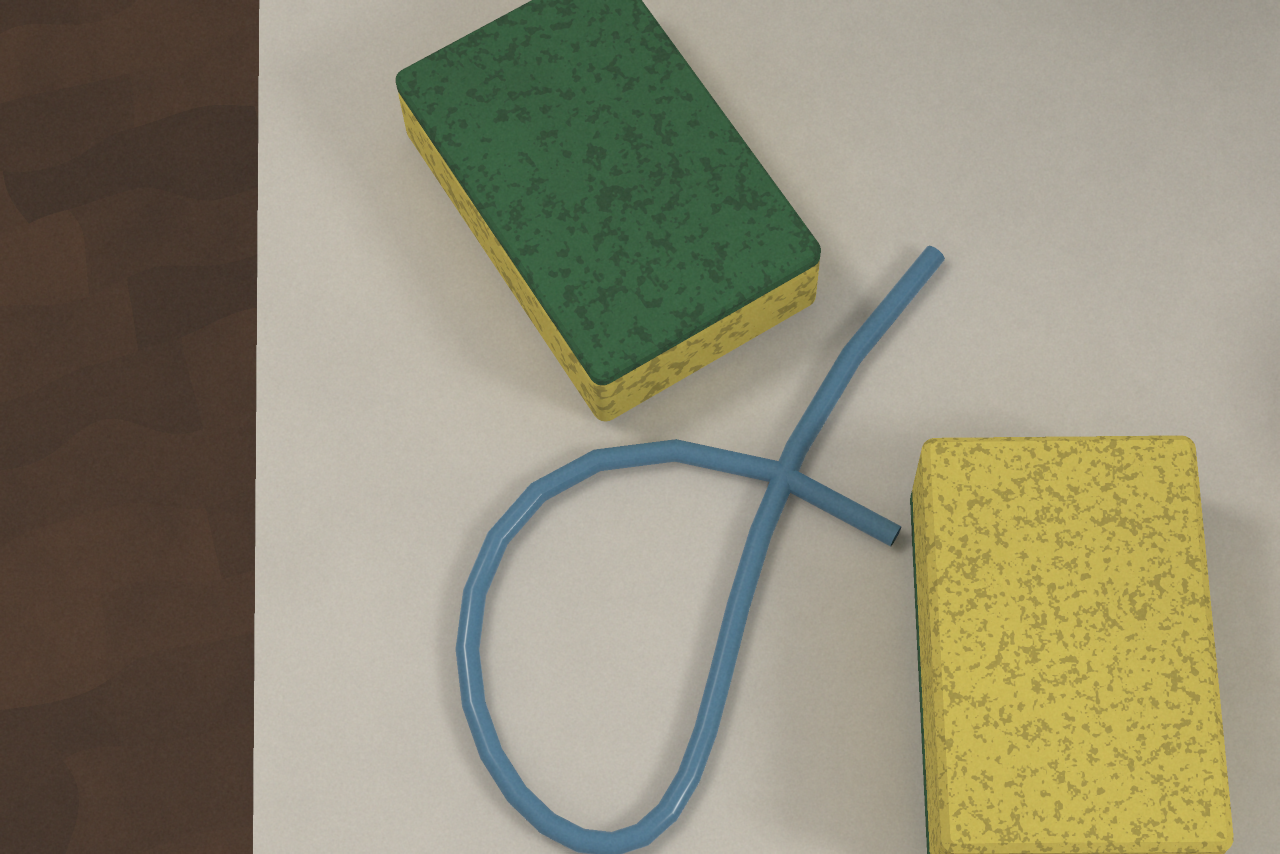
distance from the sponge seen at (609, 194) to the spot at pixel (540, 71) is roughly 4.3 centimetres
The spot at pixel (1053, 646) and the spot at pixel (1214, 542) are 7.6 centimetres apart.
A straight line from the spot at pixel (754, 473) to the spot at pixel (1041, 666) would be 10.0 centimetres long.
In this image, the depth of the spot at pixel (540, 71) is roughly 67.3 centimetres.
